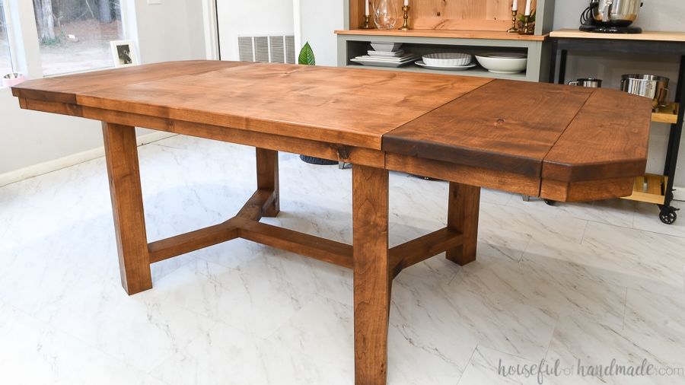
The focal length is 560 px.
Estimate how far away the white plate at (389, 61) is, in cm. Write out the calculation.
Edge pixels: (350, 61), (420, 58)
Real size ≈ 43.6 cm
Size in the image = √((420 - 350)² + (61 - 58)²) = 70 px
Depth = focal length × real size / size in the image = 560 × 43.6 / 70 = 348.8 cm
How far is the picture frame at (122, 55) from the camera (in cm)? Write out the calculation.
Edge pixels: (121, 40), (126, 66)
Real size ≈ 20.1 cm
Size in the image = √((126 - 121)² + (66 - 40)²) = 26 px
Depth = focal length × real size / size in the image = 560 × 20.1 / 26 = 432.9 cm
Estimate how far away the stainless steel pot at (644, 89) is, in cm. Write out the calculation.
Edge pixels: (620, 87), (668, 93)
Real size ≈ 25.1 cm
Size in the image = √((668 - 620)² + (93 - 87)²) = 48 px
Depth = focal length × real size / size in the image = 560 × 25.1 / 48 = 292.8 cm
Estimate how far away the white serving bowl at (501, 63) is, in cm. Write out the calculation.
Edge pixels: (476, 59), (527, 59)
Real size ≈ 29.1 cm
Size in the image = 527 - 476 = 51 px
Depth = focal length × real size / size in the image = 560 × 29.1 / 51 = 319.5 cm
